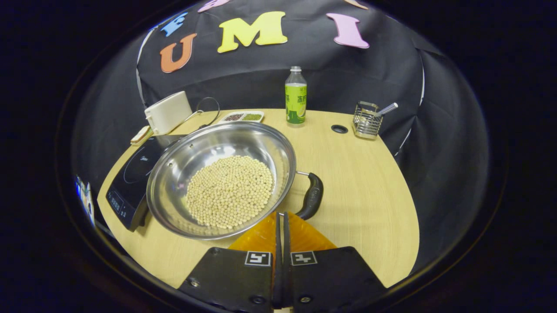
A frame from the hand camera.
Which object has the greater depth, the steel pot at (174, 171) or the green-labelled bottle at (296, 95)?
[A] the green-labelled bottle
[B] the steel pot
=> A
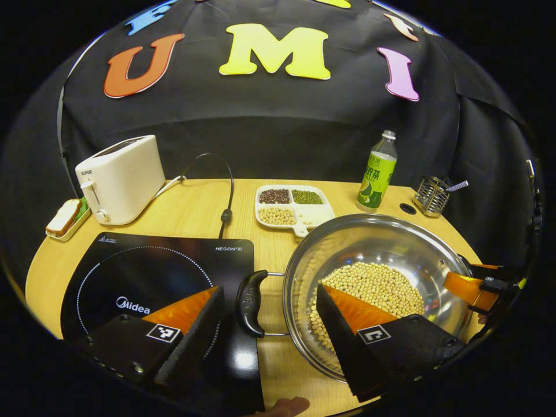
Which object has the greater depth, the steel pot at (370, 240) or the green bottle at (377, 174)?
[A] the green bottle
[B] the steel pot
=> A
